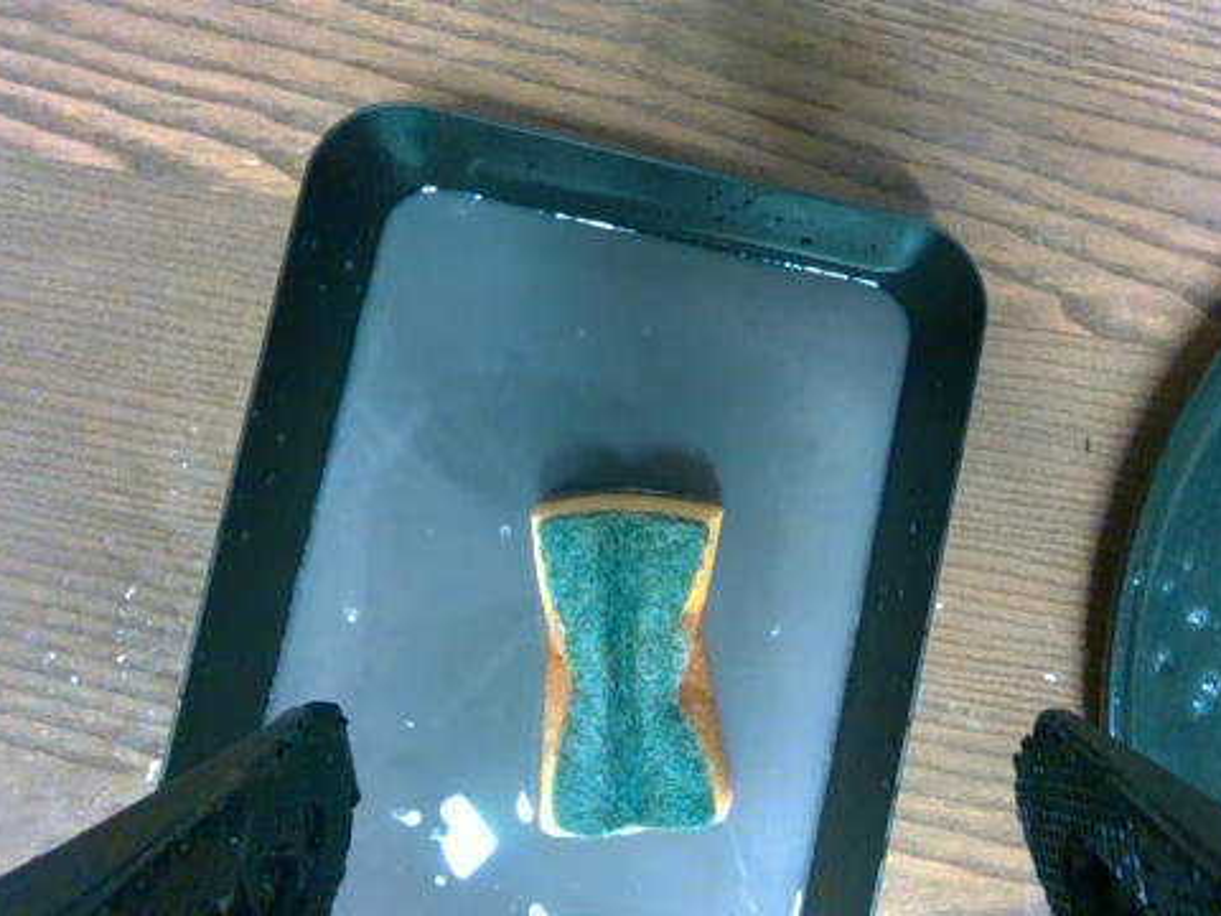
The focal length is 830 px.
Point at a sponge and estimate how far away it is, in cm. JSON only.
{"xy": [634, 762], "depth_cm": 22.5}
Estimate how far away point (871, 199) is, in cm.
26.7
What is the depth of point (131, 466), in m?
0.248
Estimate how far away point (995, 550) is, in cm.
26.4
